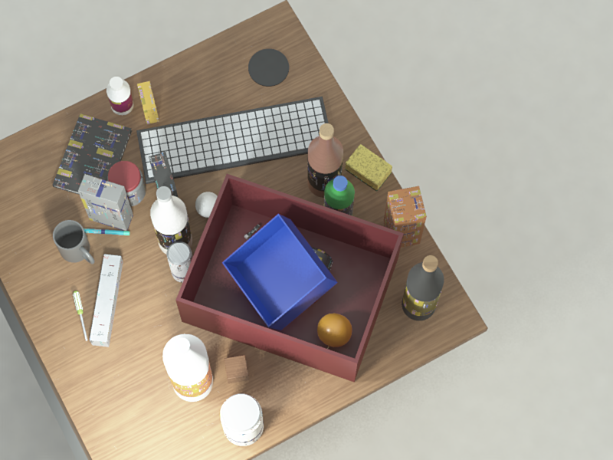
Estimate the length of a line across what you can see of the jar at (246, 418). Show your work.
Real size: about 8.3 cm
Edge pixels: (222, 422), (262, 417)
Apparent size = sqrt((262 - 222)^2 + (422 - 417)^2) = 40 px
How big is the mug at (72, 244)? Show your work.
Real size: about 9.6 cm
Edge pixels: (62, 221), (79, 261)
Apparent size = sqrt((79 - 62)^2 + (261 - 221)^2) = 43 px
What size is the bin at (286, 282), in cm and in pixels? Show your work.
Real size: about 19.3 cm
Edge pixels: (252, 237), (305, 308)
Apparent size = sqrt((305 - 252)^2 + (308 - 237)^2) = 89 px
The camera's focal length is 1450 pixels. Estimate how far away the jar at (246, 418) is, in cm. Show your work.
Depth = focal length * real size / apparent size = 1450 * 8.3 / 40 = 300.9 cm
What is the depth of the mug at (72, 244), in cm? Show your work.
Depth = focal length * real size / apparent size = 1450 * 9.6 / 43 = 323.7 cm
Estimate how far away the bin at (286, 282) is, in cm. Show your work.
Depth = focal length * real size / apparent size = 1450 * 19.3 / 89 = 314.4 cm
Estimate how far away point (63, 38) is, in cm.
425.2
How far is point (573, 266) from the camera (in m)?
4.03
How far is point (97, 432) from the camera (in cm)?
310.6
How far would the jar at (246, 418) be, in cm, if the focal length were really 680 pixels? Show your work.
Depth = focal length * real size / apparent size = 680 * 8.3 / 40 = 141.1 cm
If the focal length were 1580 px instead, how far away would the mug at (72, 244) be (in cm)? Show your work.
Depth = focal length * real size / apparent size = 1580 * 9.6 / 43 = 352.7 cm
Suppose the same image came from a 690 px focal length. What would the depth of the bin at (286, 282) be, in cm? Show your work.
Depth = focal length * real size / apparent size = 690 * 19.3 / 89 = 149.6 cm
